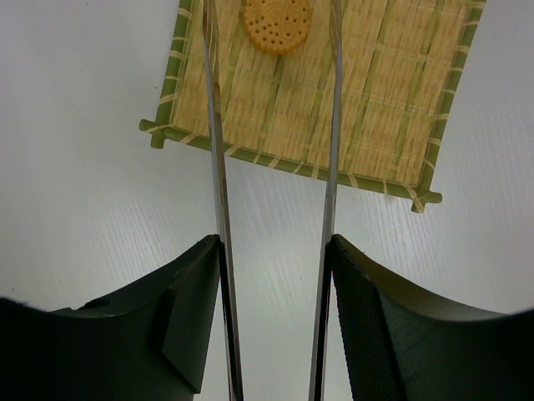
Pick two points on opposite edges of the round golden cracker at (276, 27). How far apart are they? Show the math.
Real size ≈ 4.5 cm
Edges: (245, 27), (309, 27)
Apparent size = 309 - 245 = 64 px
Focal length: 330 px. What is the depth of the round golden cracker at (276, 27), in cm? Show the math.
Depth = focal length * real size / apparent size = 330 * 4.5 / 64 = 23.2 cm
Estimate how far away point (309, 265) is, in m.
0.28
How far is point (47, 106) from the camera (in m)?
0.25
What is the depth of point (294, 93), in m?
0.25
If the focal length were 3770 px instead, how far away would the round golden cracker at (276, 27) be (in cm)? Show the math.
Depth = focal length * real size / apparent size = 3770 * 4.5 / 64 = 265.1 cm
